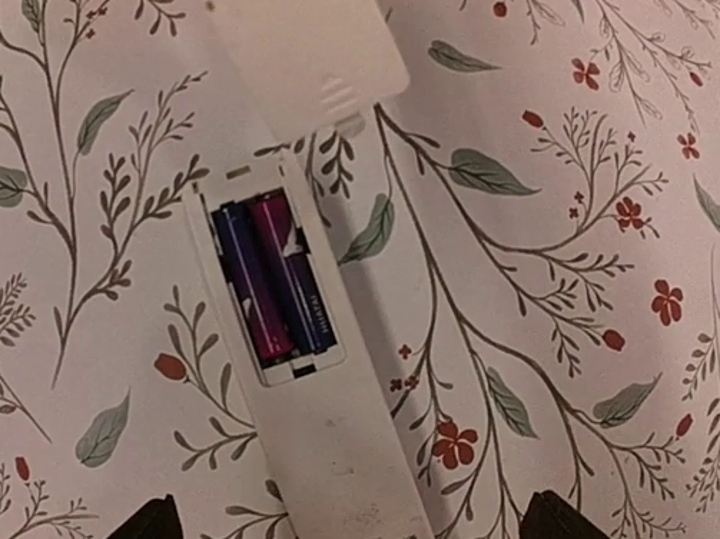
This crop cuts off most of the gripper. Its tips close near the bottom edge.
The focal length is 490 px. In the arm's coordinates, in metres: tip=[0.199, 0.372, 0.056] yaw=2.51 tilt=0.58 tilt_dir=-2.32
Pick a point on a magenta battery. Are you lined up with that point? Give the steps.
Magenta battery: pixel (235, 233)
Where the gripper would land: (341, 489)
Gap right in the picture ≈ -0.027 m
Gap up in the picture ≈ 0.069 m
Picture right, in the arm's axes = (cos(yaw), sin(yaw)) = (cos(2.51), sin(2.51)) = (-0.807, 0.590)
Picture up, in the arm's axes = (-sin(yaw), cos(yaw)) = (-0.590, -0.807)
Move = gap right × picture right + gap up × picture up = -0.027 × (-0.807, 0.590) + 0.069 × (-0.590, -0.807) = (-0.019, -0.072) m
Goal = tip + move = (0.199, 0.372) + (-0.019, -0.072) = (0.180, 0.300) m
Length of the move = √((-0.019)² + (-0.072)²) = 0.074 m
Lined up (within 0.02 m)? 0.074 ≥ 0.02, so no
